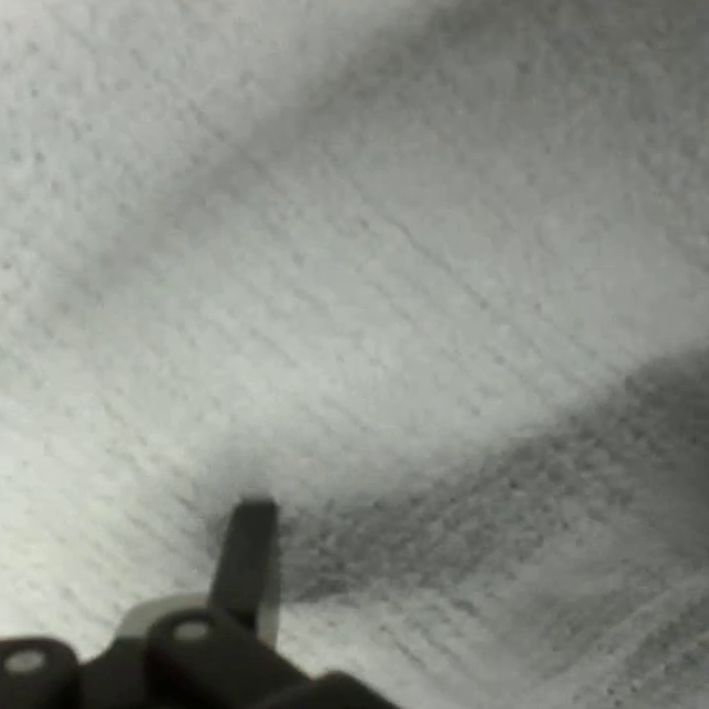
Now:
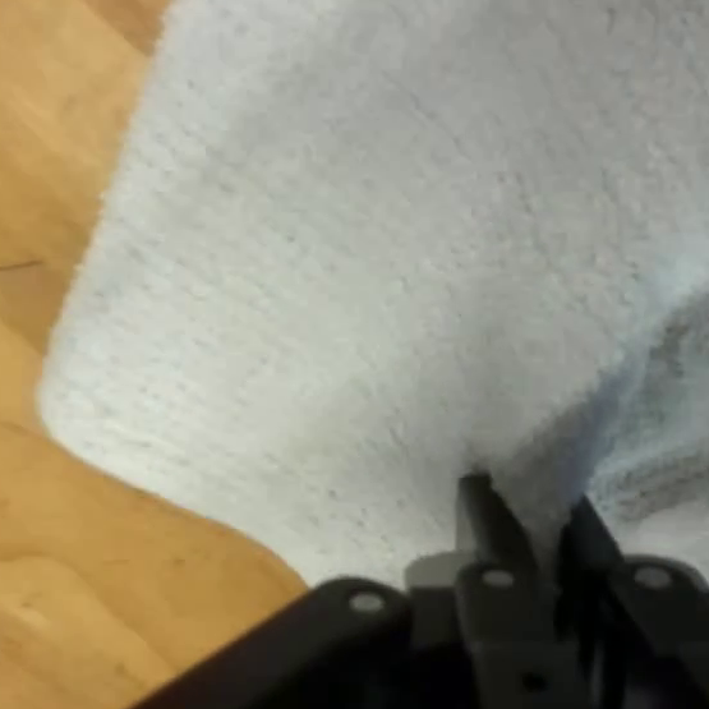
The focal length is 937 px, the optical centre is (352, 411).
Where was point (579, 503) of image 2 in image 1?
on the gripper
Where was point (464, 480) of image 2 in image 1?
moved
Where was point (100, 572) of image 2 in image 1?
out of view
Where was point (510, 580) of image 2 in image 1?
on the gripper
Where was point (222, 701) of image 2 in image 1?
on the gripper
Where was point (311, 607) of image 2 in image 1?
on the gripper
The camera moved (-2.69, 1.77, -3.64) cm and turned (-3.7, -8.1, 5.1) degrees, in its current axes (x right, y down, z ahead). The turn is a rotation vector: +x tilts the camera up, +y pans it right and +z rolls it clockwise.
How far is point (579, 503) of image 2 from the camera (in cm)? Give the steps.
Same point in image 1: it moves with the camera, so can't triangulate
Estimated depth ≈ 15.5 cm
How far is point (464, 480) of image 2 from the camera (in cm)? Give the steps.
Same point in image 1: it moved, so can't triangulate
Estimated depth ≈ 16.4 cm
